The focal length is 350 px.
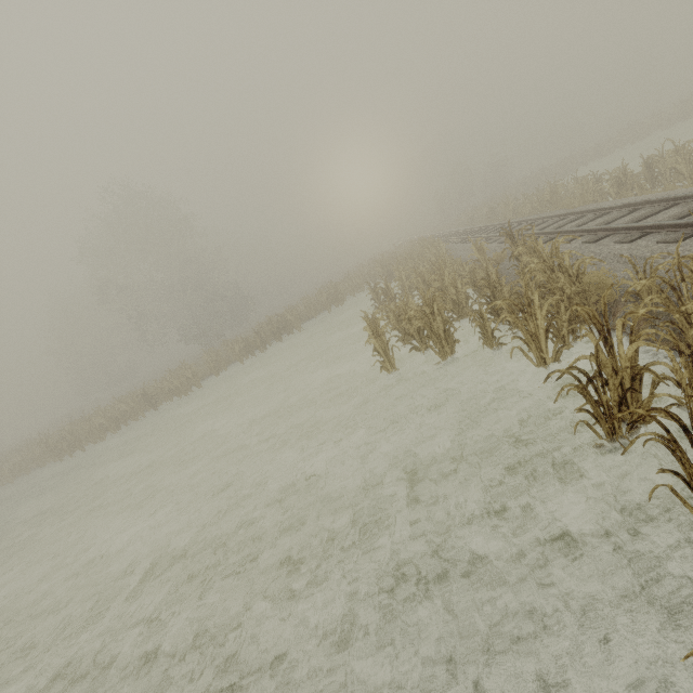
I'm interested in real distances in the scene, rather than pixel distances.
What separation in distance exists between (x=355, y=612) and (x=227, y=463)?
6.48 meters

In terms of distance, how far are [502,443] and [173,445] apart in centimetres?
1258

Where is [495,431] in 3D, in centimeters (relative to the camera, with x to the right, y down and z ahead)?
(245, 140, 570)

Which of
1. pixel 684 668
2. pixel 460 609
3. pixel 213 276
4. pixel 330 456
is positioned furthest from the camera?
pixel 213 276

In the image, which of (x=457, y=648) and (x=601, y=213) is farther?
(x=601, y=213)

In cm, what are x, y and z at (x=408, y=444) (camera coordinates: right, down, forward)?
(117, 183, 648)

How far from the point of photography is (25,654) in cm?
609

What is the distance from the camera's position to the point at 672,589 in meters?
2.89

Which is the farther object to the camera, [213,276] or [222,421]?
[213,276]

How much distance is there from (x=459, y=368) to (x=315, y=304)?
67.2 ft

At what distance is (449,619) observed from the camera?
3463 mm

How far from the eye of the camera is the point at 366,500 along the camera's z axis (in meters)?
5.62

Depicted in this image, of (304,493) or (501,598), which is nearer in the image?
(501,598)

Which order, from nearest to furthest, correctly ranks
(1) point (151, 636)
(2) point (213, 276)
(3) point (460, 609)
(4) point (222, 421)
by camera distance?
(3) point (460, 609) < (1) point (151, 636) < (4) point (222, 421) < (2) point (213, 276)

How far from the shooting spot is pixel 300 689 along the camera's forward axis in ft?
11.5

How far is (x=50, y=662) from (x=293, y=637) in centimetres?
478

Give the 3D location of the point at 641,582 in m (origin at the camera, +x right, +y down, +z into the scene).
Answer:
(2.58, 2.06, 3.03)

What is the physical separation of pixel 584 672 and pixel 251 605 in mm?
3908

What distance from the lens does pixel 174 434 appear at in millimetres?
15047

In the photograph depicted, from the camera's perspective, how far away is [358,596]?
415 centimetres
